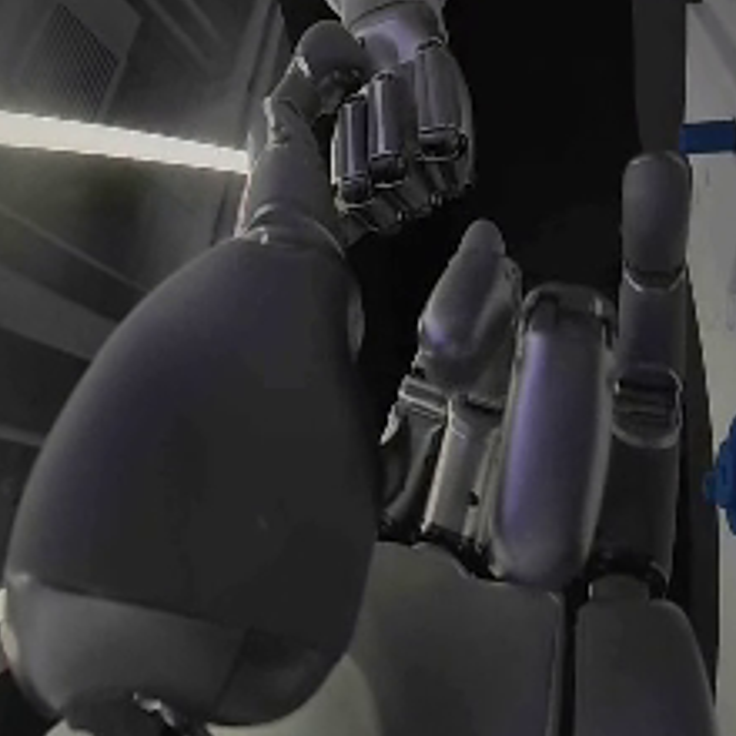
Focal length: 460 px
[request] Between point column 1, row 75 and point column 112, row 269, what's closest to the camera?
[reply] point column 1, row 75
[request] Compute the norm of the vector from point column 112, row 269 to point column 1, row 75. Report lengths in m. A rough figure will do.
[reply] 1.2
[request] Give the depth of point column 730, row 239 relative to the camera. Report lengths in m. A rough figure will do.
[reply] 0.2
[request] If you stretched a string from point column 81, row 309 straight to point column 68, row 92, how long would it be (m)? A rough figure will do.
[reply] 1.0
